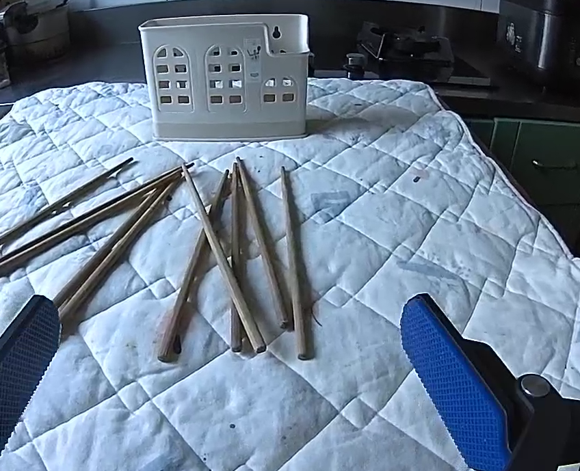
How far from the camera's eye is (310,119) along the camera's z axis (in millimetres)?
548

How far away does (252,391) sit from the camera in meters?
0.23

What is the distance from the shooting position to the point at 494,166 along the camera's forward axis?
45.6cm

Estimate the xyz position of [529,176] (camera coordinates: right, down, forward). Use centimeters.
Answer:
(55.1, -11.3, 84.6)

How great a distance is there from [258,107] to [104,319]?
0.31 meters

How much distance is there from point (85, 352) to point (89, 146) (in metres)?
0.32

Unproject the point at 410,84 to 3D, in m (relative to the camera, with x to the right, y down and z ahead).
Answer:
(0.215, -0.254, 0.680)

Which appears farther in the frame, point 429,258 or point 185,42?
point 185,42

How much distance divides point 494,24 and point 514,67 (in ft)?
1.06

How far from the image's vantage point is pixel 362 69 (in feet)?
2.73

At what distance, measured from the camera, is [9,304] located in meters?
0.26

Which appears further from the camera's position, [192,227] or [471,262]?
[192,227]

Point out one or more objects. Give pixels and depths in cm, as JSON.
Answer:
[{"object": "quilted cloth", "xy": [432, 207], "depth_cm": 38.9}, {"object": "white utensil holder", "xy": [225, 89], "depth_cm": 45.6}]

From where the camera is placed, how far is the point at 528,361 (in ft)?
0.78

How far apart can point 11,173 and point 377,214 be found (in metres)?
0.41

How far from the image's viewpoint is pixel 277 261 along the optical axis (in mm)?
326

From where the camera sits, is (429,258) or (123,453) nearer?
(123,453)

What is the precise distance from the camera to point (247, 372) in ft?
0.79
